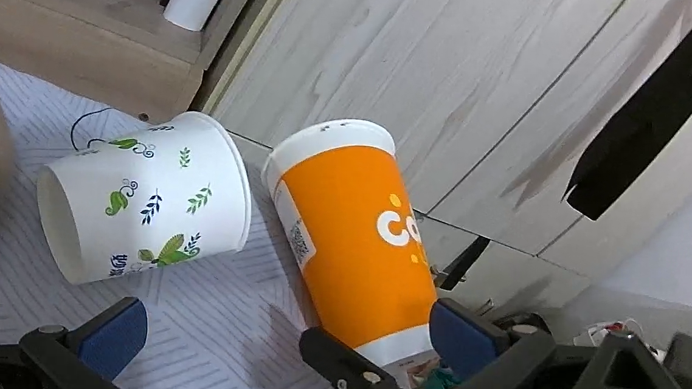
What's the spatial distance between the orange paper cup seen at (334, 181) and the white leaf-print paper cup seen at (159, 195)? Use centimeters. Around 10.1 cm.
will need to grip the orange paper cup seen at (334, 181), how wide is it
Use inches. Just about 2.7 in.
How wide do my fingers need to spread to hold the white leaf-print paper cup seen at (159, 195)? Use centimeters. The white leaf-print paper cup seen at (159, 195): about 5.9 cm.
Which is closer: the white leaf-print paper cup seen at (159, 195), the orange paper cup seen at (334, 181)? Closer: the white leaf-print paper cup
